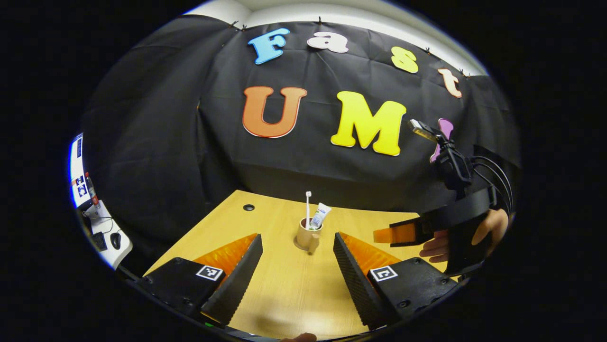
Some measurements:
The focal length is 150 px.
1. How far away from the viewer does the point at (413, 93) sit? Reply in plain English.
Depth: 52.2 cm.
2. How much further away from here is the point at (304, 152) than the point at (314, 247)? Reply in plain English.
Depth difference is 27.2 cm.
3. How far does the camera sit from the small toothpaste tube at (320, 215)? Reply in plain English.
Approximately 42.1 cm.
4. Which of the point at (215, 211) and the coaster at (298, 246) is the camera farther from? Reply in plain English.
It would be the point at (215, 211).
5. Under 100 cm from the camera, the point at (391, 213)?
yes
